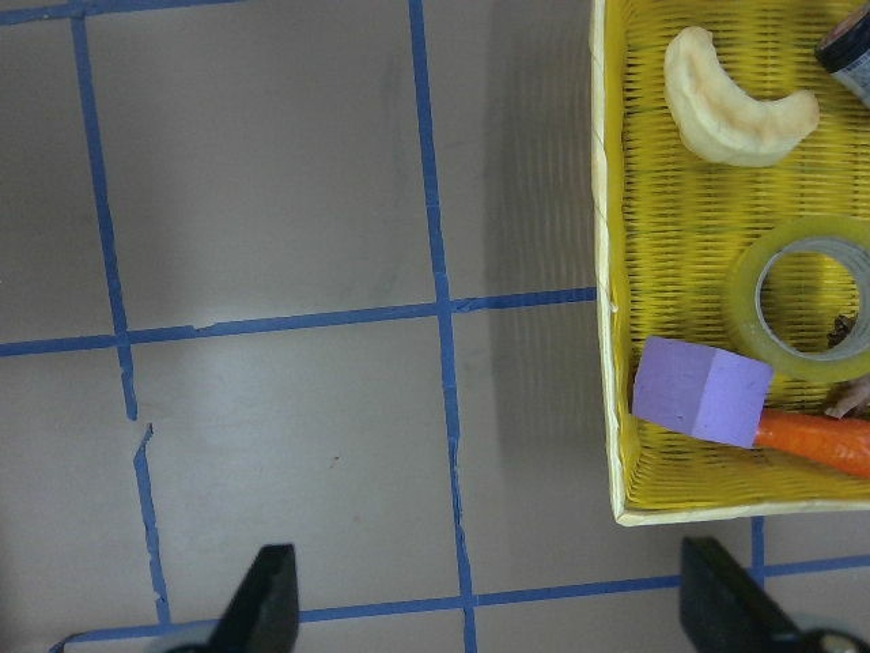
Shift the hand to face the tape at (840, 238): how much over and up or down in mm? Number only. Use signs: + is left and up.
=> [-251, 90]
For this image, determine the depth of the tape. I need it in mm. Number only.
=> 415
